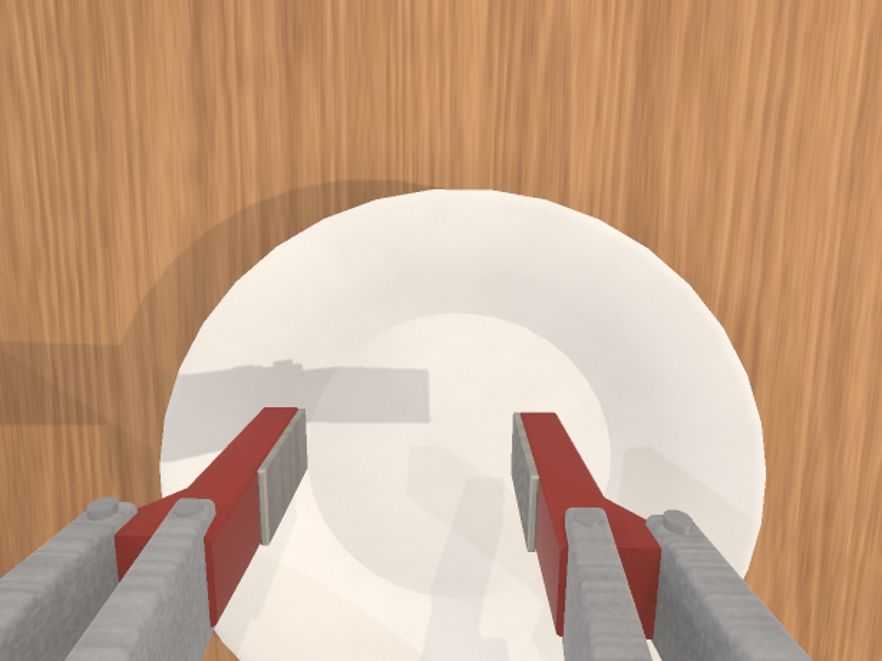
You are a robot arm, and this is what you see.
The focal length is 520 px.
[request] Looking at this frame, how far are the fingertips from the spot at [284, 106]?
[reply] 10.4 cm
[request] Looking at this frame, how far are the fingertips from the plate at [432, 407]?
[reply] 2.9 cm
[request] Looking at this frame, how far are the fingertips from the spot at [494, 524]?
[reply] 5.7 cm
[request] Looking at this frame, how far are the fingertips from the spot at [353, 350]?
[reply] 3.8 cm
